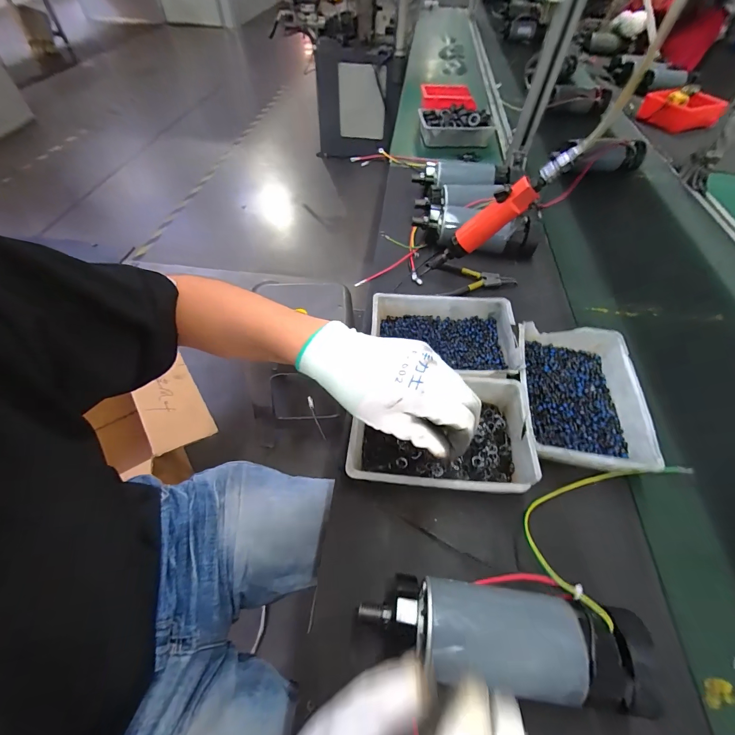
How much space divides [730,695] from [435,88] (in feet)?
4.579

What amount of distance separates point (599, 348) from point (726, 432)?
0.250 meters

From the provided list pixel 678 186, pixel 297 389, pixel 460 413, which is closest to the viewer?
pixel 460 413

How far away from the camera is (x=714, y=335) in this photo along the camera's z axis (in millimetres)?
582

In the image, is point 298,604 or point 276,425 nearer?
point 298,604

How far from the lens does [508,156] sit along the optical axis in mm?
980

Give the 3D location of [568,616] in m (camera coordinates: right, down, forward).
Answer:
(0.166, 0.205, 0.283)

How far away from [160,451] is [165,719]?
1.835ft

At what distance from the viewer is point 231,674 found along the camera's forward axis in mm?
435

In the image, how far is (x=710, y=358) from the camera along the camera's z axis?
0.570 metres

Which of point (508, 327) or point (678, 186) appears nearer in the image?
point (508, 327)

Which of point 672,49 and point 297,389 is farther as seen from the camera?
point 672,49

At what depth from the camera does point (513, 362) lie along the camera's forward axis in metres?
0.463

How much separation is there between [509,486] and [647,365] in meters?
0.471

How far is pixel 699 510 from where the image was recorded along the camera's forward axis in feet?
1.319

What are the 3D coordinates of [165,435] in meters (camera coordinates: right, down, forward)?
(-0.504, 0.170, 0.856)

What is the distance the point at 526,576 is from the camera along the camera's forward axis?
317 millimetres

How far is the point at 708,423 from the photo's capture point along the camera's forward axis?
1.792 ft

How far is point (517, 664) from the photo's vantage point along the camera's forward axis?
0.887ft

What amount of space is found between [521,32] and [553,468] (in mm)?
2460

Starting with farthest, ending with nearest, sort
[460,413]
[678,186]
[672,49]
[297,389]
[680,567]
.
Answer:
[672,49] → [297,389] → [678,186] → [680,567] → [460,413]

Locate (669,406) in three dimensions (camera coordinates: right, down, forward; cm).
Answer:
(51.1, 6.5, 58.1)

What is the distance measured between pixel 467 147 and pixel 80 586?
1213 mm
